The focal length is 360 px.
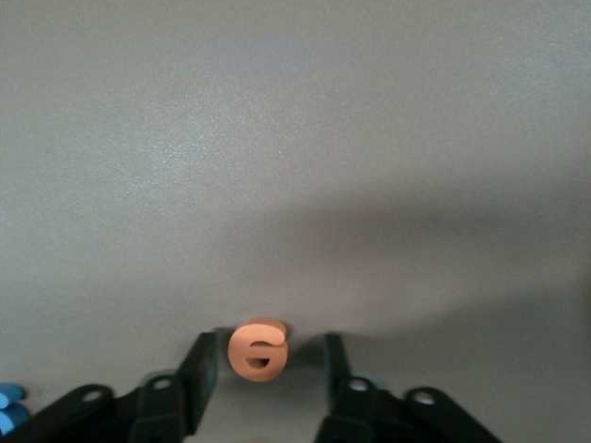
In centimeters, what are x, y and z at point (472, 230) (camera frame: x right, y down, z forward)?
(7.3, 0.4, 14.9)

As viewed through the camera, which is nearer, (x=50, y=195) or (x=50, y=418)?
(x=50, y=418)

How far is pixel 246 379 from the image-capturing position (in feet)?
0.536

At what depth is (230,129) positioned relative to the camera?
0.503ft

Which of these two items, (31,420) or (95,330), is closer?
(31,420)

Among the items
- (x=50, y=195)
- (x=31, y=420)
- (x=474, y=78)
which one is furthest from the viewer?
(x=50, y=195)

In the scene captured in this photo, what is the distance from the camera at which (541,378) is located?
152mm

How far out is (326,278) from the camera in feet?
0.511

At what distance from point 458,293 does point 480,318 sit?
0.014 m

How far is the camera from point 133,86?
0.511 ft

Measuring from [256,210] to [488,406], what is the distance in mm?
131

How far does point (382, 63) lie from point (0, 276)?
0.197 meters

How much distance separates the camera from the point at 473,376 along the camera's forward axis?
0.154 metres

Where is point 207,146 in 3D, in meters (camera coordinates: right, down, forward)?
(-0.038, -0.032, 0.155)

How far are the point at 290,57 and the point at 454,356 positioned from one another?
143 mm

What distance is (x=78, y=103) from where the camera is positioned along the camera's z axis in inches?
6.25

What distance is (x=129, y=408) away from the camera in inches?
4.28

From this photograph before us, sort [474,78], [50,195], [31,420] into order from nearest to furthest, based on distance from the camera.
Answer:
[31,420] → [474,78] → [50,195]

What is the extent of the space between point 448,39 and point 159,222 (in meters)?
0.142

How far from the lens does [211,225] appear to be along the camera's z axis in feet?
0.519

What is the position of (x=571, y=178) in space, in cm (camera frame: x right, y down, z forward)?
(11.0, -1.7, 14.3)

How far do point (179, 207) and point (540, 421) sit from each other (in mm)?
180

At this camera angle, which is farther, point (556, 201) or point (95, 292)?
point (95, 292)
